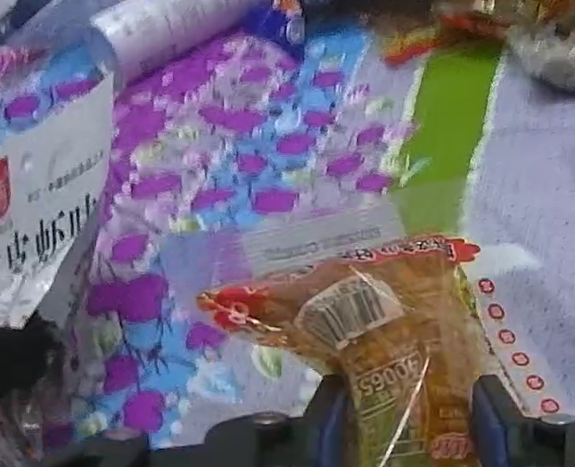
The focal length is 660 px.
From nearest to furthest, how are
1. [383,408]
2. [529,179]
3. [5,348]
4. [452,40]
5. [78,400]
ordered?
1. [383,408]
2. [5,348]
3. [78,400]
4. [529,179]
5. [452,40]

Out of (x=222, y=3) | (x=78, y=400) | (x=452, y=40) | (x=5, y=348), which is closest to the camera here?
(x=5, y=348)

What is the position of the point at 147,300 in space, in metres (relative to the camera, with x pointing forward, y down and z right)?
(0.280, 0.028, -0.061)

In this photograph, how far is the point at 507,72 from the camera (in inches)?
14.35

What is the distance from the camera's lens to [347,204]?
0.30 m

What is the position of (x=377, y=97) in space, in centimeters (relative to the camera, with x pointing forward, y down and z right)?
(38.3, -8.0, 5.2)

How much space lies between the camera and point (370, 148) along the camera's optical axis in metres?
0.34

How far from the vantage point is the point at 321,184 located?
32.4cm

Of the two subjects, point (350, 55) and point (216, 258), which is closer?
point (216, 258)

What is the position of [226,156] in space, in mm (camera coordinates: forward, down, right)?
(361, -42, -34)

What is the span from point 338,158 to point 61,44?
284 millimetres

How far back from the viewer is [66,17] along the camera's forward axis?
0.48 meters

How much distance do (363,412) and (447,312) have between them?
29 millimetres

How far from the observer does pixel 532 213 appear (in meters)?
0.27

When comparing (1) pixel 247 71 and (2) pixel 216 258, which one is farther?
(1) pixel 247 71

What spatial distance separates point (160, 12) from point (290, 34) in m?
0.10

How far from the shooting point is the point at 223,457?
0.08 meters

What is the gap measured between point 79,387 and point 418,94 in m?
0.24

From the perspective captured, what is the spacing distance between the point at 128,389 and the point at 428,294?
5.69 inches

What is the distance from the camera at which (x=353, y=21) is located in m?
0.45

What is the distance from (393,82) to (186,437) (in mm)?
251

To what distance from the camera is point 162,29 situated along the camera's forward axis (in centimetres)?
45.8

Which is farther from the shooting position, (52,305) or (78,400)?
(78,400)
